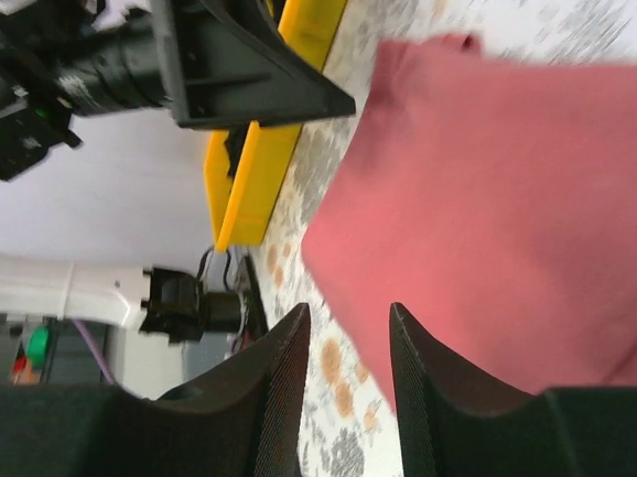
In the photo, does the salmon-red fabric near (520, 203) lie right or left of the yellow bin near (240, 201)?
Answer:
Right
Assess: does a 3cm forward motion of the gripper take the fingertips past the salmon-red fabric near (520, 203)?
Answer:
Nope
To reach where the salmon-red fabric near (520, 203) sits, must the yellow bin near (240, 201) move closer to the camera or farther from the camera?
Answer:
Closer
